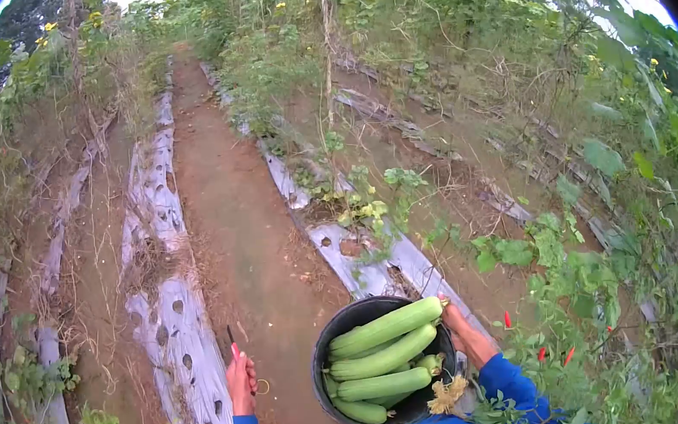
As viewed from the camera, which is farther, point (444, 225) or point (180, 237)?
point (180, 237)

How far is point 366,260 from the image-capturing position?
157.3cm

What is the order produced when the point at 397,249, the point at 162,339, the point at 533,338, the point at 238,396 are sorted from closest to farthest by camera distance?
the point at 533,338 → the point at 238,396 → the point at 162,339 → the point at 397,249

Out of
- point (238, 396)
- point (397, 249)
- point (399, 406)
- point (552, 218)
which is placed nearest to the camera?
point (238, 396)

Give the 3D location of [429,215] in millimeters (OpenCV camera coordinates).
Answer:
(412, 11, 1145)

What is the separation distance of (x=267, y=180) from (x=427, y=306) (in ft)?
6.389

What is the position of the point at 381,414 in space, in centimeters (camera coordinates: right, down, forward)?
(9.8, 44.3, 44.6)

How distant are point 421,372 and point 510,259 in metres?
0.522

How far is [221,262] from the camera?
5.450 feet

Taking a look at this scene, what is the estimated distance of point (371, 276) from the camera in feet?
4.850

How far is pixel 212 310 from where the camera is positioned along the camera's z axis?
1.396m

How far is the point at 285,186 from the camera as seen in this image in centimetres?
209.9

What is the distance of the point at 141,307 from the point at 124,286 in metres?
0.271

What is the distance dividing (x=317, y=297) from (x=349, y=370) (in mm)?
1048

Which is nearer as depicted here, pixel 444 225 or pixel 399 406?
pixel 399 406

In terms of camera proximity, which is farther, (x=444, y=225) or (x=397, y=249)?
(x=397, y=249)

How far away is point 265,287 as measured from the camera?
158.7 cm

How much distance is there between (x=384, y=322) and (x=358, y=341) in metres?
0.070

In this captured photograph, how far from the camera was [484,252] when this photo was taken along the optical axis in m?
0.896

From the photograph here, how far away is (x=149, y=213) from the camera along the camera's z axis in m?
1.666

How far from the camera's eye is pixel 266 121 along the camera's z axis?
2.324 metres

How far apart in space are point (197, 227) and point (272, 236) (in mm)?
649

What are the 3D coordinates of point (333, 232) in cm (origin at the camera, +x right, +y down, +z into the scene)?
(-3.9, 13.3, 173.1)
